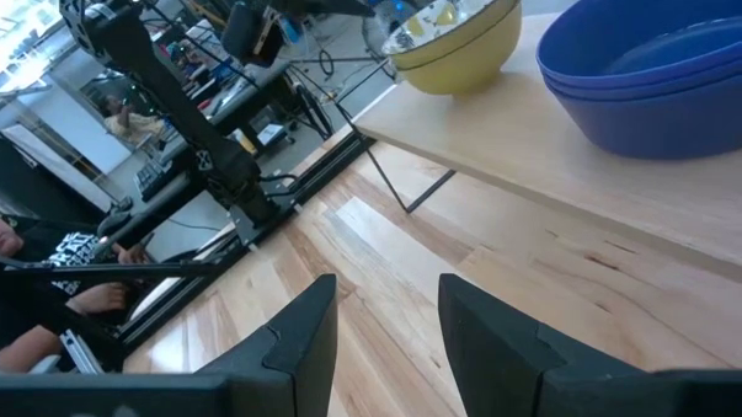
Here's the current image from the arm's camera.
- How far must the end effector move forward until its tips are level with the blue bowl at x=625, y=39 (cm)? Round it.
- 16 centimeters
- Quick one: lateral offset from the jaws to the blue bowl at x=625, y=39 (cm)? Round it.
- right by 15 centimeters
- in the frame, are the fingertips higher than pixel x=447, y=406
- yes
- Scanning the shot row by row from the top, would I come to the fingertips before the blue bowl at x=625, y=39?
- no
